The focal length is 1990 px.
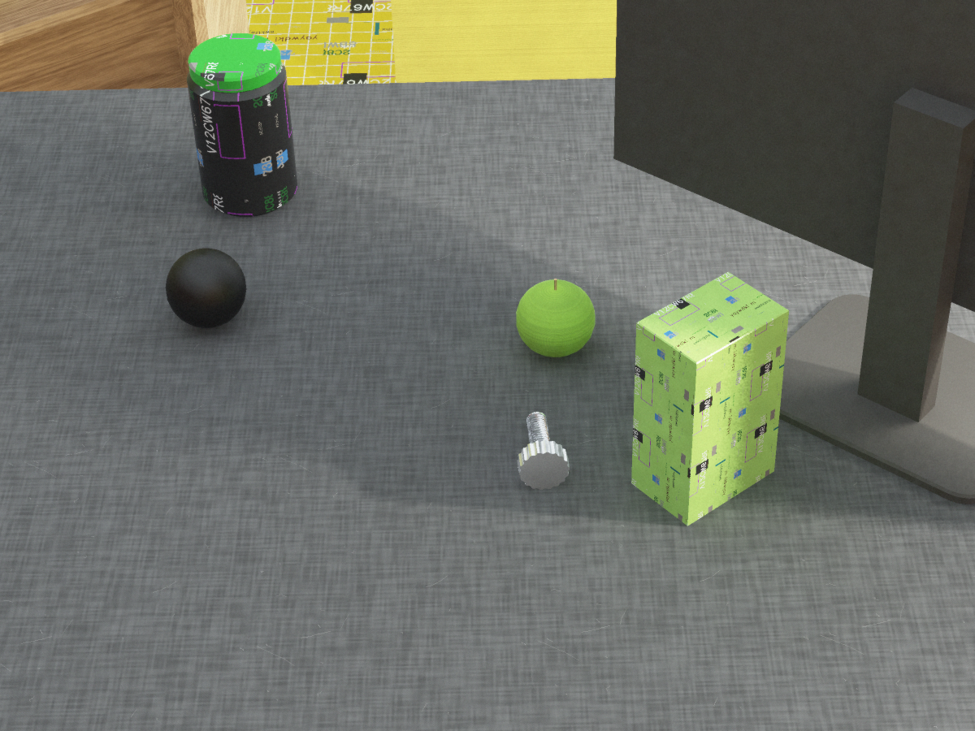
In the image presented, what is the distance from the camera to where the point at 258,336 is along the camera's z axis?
1.663 m

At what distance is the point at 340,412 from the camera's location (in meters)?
1.587

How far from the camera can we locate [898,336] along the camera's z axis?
1513mm

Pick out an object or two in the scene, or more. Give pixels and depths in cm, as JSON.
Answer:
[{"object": "bolt", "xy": [542, 456], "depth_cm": 149.0}, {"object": "jar", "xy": [242, 124], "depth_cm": 172.8}]

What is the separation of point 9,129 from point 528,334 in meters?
0.618

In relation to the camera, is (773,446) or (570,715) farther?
(773,446)

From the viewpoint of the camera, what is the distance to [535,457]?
149.0cm

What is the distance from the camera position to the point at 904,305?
1493 millimetres

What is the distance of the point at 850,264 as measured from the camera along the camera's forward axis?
1.721m

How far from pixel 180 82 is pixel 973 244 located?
172.4 cm

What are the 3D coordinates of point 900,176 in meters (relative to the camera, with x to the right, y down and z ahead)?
(0.297, -0.136, 1.432)

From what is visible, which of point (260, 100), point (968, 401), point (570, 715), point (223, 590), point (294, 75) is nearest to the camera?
point (570, 715)

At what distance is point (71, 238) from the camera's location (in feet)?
5.833

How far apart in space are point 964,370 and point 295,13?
2.292 meters

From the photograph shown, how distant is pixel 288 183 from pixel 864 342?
1.823 feet

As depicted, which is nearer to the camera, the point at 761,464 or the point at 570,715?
the point at 570,715

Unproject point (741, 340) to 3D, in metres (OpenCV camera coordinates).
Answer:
(0.178, -0.017, 1.400)

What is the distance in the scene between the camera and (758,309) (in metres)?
1.421
